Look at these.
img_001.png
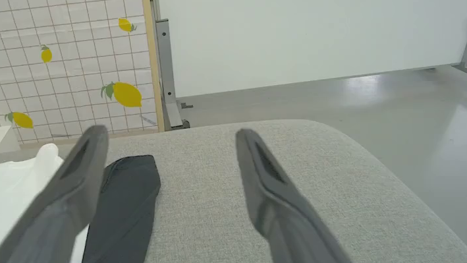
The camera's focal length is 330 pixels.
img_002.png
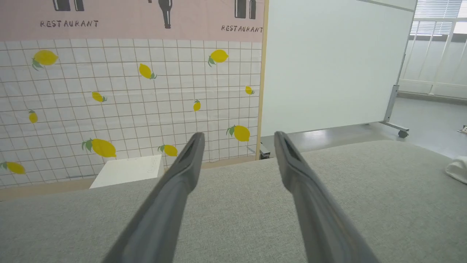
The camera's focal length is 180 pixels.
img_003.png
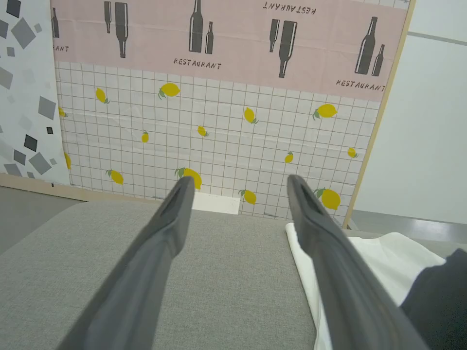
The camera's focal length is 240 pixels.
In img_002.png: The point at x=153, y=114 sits 75.0 centimeters from the camera.
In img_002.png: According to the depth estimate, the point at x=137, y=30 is 62.7 centimeters from the camera.
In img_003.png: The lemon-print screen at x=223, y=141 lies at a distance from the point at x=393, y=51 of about 68.5 centimeters.
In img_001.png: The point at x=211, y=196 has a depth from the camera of 37.6 centimeters.
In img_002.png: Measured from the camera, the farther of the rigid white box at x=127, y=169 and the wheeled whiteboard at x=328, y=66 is the wheeled whiteboard.
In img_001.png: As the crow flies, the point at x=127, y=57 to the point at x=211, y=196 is 63.8 centimeters.
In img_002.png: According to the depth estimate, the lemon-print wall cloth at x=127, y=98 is 70.1 centimeters from the camera.
